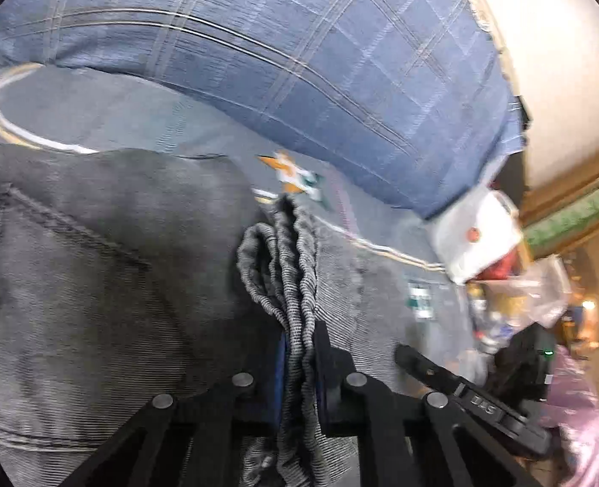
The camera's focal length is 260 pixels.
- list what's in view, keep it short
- dark grey denim-like cloth, blue checked fabric, black gripper fingers, plastic bags
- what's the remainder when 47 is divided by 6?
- The remainder is 5, since 6 times 7 is 42.
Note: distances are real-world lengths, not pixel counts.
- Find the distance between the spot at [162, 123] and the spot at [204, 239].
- approx. 5.9 inches
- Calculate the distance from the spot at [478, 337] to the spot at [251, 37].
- approx. 31.0 inches
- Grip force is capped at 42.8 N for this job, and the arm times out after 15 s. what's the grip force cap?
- 42.8 N
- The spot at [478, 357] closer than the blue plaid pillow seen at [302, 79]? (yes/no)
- no
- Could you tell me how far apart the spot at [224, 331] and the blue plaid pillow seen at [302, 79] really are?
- approx. 11.7 inches
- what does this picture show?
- A black two-fingered gripper is at a bunched fold of dark grey fabric, with a blue checked fabric item behind it and some plastic-wrapped clutter off to the right.
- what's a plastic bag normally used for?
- It's used for holding, carrying or protecting items.
